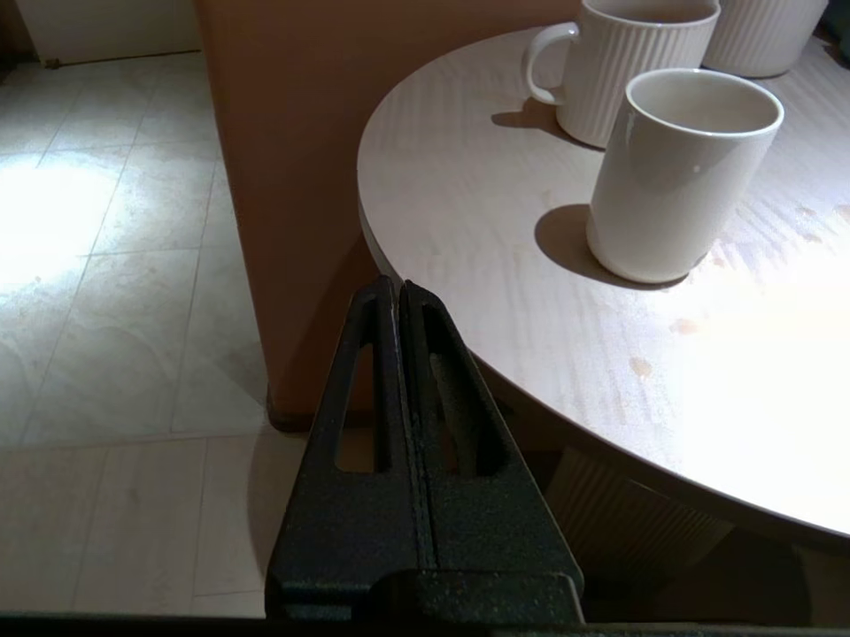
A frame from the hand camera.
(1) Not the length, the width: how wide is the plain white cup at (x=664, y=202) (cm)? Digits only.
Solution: 8.0
